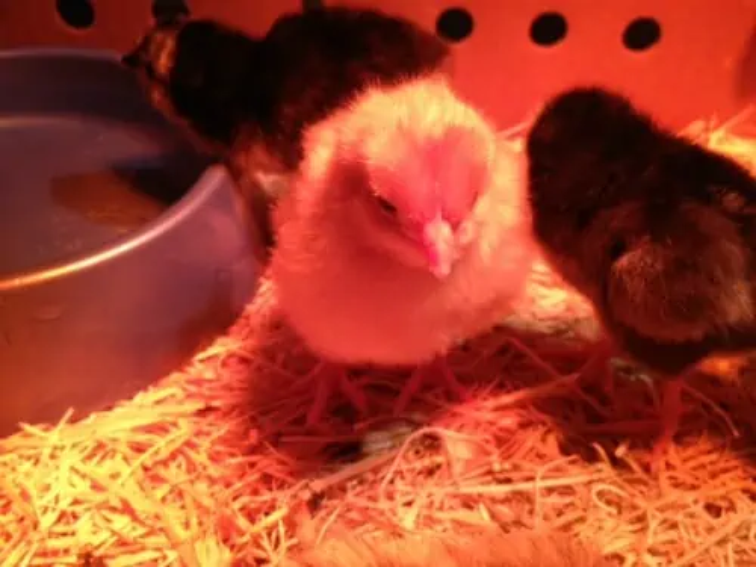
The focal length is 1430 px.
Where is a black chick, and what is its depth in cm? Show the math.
Pixel: (277, 79)
Endpoints: (153, 100), (446, 49)
Size in pixels = sqrt((446 - 153)**2 + (100 - 49)**2) = 297 px
Actual size ~ 9.5 cm
Depth = focal length * actual size / size in pixels = 1430 * 9.5 / 297 = 45.7 cm
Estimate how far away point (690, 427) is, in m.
0.407
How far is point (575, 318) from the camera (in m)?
0.449
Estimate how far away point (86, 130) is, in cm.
51.7
